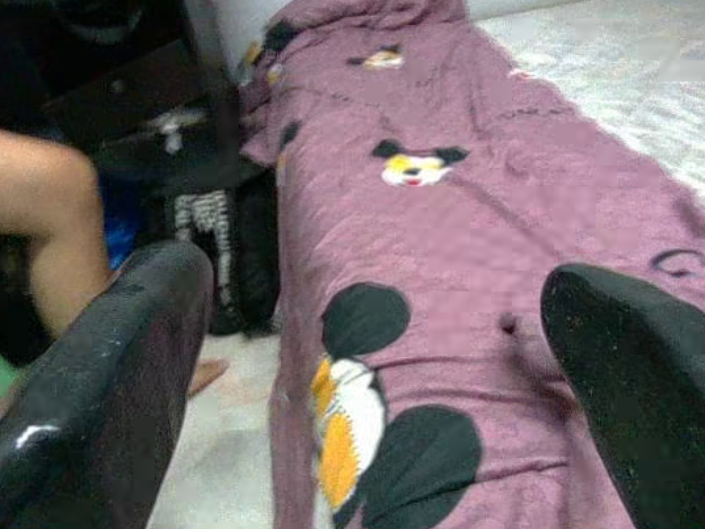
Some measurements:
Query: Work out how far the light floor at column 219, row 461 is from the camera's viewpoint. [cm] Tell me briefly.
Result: About 90.0 centimeters.
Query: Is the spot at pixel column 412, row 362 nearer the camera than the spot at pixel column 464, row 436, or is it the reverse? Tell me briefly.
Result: The spot at pixel column 464, row 436 is closer.
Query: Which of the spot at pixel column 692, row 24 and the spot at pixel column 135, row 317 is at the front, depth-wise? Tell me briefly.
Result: Closer: the spot at pixel column 135, row 317
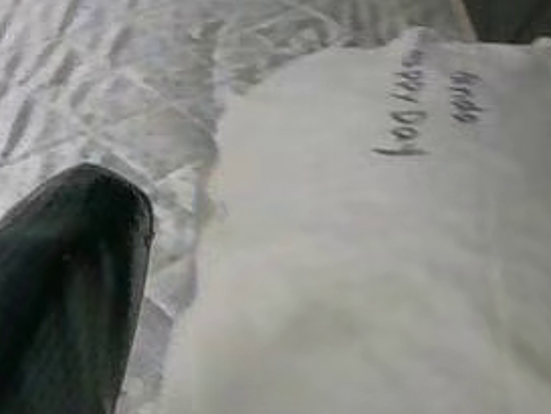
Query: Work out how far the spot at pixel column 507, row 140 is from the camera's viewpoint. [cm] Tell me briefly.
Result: About 51.9 centimeters.
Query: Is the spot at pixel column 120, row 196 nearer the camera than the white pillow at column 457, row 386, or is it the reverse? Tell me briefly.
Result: The spot at pixel column 120, row 196 is closer.
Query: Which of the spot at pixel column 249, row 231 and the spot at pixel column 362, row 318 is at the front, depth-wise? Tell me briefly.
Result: Closer: the spot at pixel column 362, row 318
